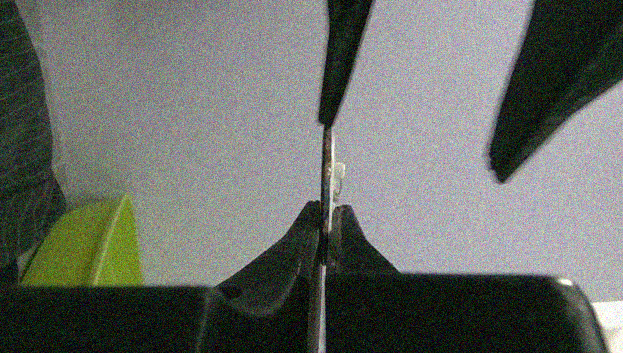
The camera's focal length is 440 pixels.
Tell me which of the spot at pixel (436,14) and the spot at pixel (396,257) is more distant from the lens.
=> The spot at pixel (396,257).
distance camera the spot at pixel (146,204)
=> About 673 millimetres.
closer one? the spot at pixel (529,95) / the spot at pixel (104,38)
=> The spot at pixel (529,95).
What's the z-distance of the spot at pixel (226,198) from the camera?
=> About 692 millimetres.
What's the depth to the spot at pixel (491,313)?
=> About 31 millimetres.
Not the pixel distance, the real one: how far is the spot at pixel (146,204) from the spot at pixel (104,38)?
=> About 243 millimetres.
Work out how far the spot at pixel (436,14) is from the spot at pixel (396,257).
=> About 427 millimetres.
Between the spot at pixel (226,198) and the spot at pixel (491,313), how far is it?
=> About 677 millimetres.
